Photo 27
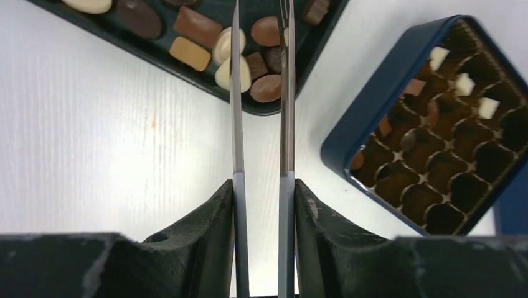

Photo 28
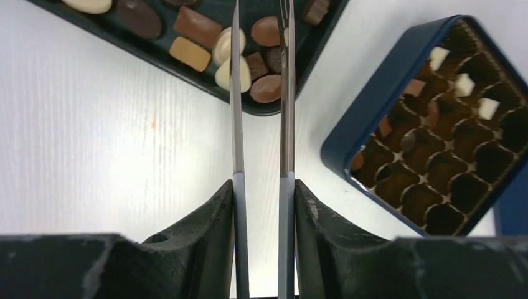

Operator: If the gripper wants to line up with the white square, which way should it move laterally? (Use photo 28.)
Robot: Right
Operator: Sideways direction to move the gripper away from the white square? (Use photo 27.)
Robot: Left
